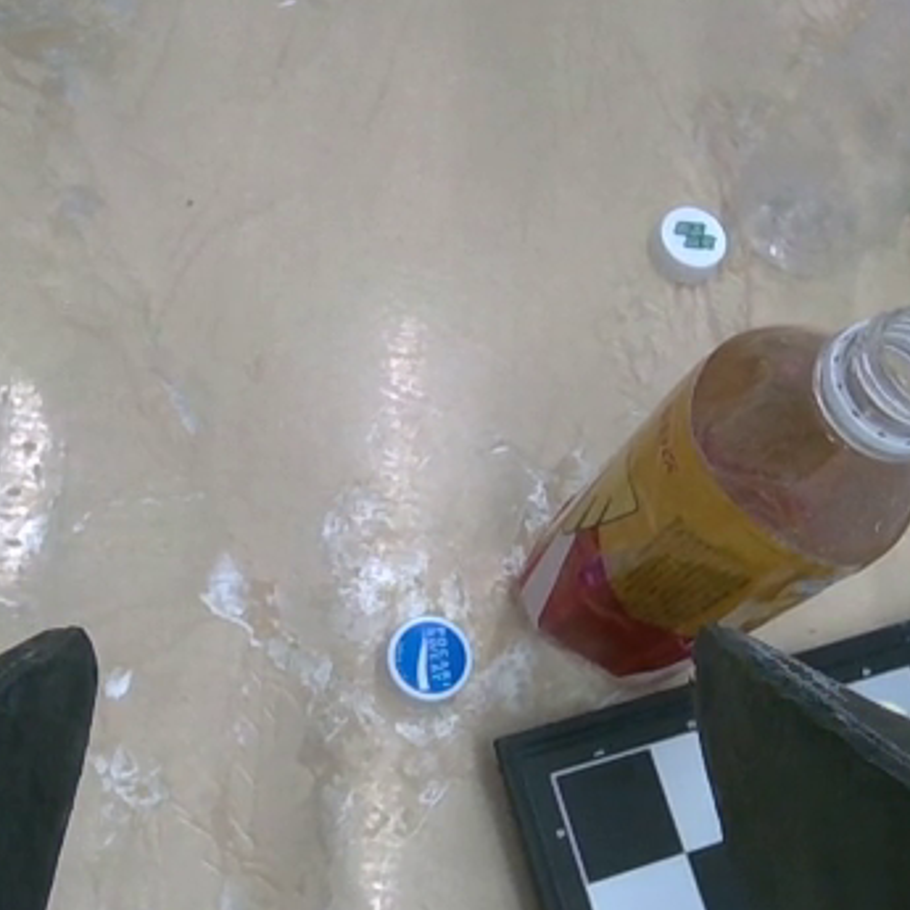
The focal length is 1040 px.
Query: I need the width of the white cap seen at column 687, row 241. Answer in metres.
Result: Roughly 0.030 metres.
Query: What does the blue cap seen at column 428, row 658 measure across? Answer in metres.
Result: Roughly 0.028 metres.
